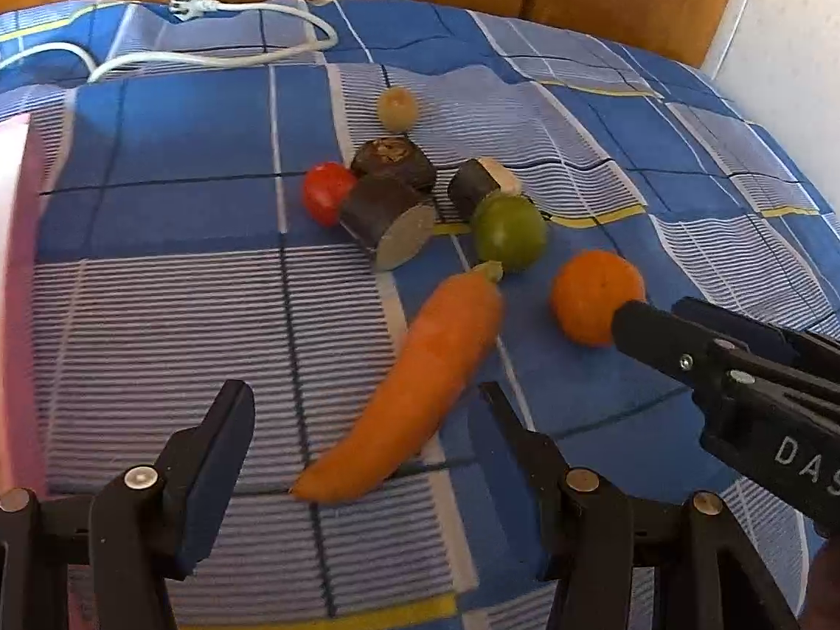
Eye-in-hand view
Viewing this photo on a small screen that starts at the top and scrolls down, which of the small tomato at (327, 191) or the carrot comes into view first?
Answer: the small tomato
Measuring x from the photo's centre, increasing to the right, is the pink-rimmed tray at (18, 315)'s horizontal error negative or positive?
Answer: negative
